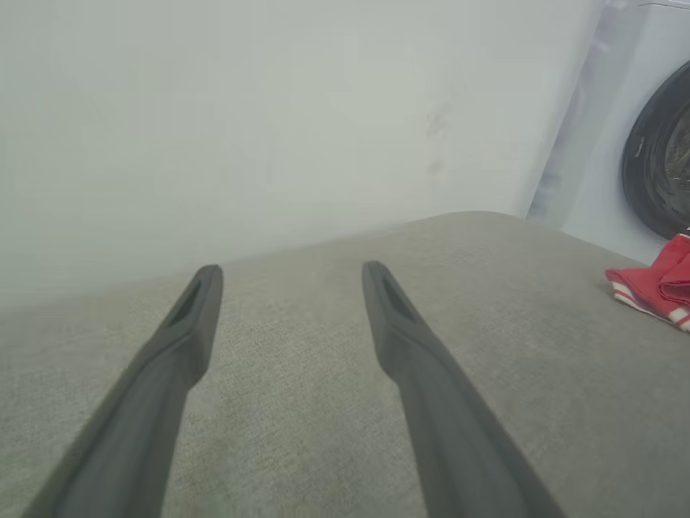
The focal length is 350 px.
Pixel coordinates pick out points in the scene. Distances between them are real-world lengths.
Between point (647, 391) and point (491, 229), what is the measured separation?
0.27m

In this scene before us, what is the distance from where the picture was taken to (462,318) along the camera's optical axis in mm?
284

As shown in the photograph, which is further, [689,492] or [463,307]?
[463,307]

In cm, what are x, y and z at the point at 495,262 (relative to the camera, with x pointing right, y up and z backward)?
(15.6, -0.3, -38.6)

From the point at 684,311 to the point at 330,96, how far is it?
46.9cm

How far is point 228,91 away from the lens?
0.42 metres

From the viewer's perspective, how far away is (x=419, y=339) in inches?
3.06

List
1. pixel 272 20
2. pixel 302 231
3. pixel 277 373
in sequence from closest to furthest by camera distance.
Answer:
pixel 277 373 → pixel 272 20 → pixel 302 231

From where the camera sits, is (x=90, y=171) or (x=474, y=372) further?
(x=90, y=171)

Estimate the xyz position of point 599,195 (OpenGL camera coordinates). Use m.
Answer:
(0.740, 0.187, -1.081)

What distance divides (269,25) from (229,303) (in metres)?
0.36

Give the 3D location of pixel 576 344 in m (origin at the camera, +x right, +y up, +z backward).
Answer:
(0.168, -0.062, -0.273)

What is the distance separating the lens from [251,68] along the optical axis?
43.2 centimetres

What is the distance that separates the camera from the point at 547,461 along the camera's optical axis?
0.18 m

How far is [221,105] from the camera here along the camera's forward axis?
426 mm

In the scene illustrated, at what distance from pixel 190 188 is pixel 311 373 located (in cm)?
33.6

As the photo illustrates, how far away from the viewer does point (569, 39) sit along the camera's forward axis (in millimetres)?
880

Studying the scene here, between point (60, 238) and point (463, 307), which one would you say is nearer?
point (463, 307)

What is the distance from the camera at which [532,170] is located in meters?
1.04

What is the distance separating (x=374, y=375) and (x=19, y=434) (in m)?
0.19

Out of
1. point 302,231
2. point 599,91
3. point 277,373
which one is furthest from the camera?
point 599,91

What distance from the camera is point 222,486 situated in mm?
150
